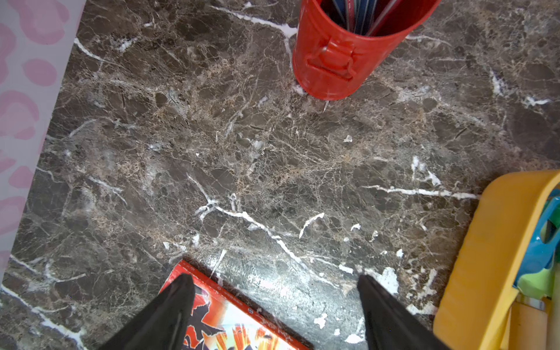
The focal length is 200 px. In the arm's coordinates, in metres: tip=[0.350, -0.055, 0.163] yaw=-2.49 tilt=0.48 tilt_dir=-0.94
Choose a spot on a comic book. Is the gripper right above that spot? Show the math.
Comic book: pixel (230, 321)
Where the gripper would land: (274, 218)
Offset right in the picture ≈ -0.052 m
Offset up in the picture ≈ -0.111 m
Picture right, in the arm's axes = (cos(yaw), sin(yaw)) = (cos(-2.49), sin(-2.49)) = (-0.795, -0.606)
Picture up, in the arm's axes = (-sin(yaw), cos(yaw)) = (0.606, -0.795)
Move = offset right × picture right + offset up × picture up = -0.052 × (-0.795, -0.606) + (-0.111) × (0.606, -0.795) = (-0.026, 0.120) m
New position = tip + move = (0.350, -0.055) + (-0.026, 0.120) = (0.324, 0.065) m
Length of the move = √((-0.026)² + 0.120²) = 0.123 m
Lined up (within 0.02 m)? 0.123 ≥ 0.02, so no
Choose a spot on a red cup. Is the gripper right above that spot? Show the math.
Red cup: pixel (342, 60)
Where the gripper would land: (274, 218)
Offset right in the picture ≈ 0.051 m
Offset up in the picture ≈ 0.130 m
Picture right, in the arm's axes = (cos(yaw), sin(yaw)) = (cos(-2.49), sin(-2.49)) = (-0.795, -0.606)
Picture up, in the arm's axes = (-sin(yaw), cos(yaw)) = (0.606, -0.795)
Move = offset right × picture right + offset up × picture up = 0.051 × (-0.795, -0.606) + 0.130 × (0.606, -0.795) = (0.038, -0.134) m
New position = tip + move = (0.350, -0.055) + (0.038, -0.134) = (0.388, -0.189) m
Length of the move = √(0.038² + (-0.134)²) = 0.139 m
Lined up (within 0.02 m)? 0.139 ≥ 0.02, so no
